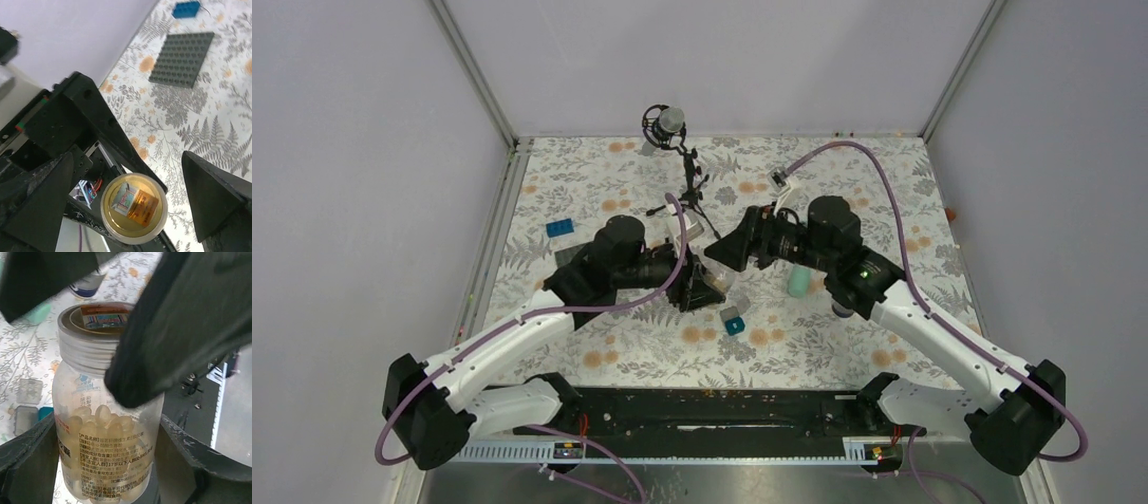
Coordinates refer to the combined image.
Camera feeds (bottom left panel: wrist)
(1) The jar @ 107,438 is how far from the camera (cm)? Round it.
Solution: 10cm.
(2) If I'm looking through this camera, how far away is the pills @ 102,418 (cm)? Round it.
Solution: Its depth is about 10cm.
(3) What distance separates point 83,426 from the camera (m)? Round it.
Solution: Roughly 0.10m.
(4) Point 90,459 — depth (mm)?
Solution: 107mm from the camera.
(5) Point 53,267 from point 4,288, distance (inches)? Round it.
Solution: Just about 1in.
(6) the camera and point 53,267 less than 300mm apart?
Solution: Yes.
